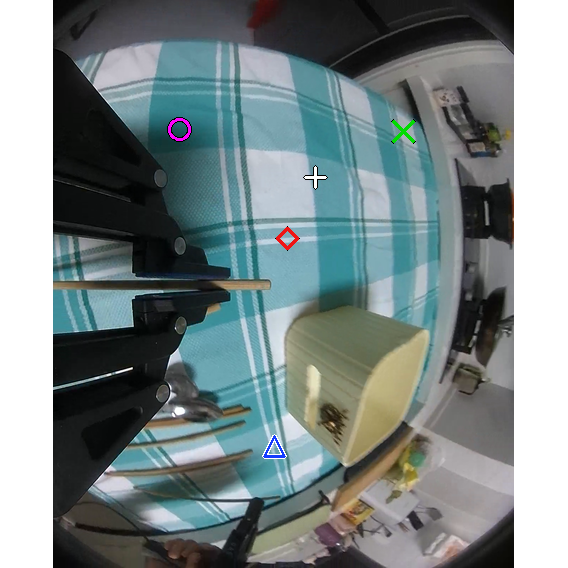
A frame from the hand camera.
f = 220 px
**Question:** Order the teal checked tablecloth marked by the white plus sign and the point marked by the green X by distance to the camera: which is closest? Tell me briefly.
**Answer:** The teal checked tablecloth marked by the white plus sign is nearer the lens.

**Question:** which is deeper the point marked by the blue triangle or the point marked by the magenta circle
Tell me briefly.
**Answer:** Farther: the point marked by the blue triangle

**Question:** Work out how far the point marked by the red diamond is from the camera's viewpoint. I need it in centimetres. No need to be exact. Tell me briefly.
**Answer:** The point marked by the red diamond sits about 23 cm away.

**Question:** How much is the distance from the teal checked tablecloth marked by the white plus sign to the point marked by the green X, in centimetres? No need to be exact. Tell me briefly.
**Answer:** Estimated: 31 cm.

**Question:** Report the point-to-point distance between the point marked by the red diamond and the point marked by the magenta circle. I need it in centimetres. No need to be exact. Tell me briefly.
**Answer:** That's roughly 16 cm.

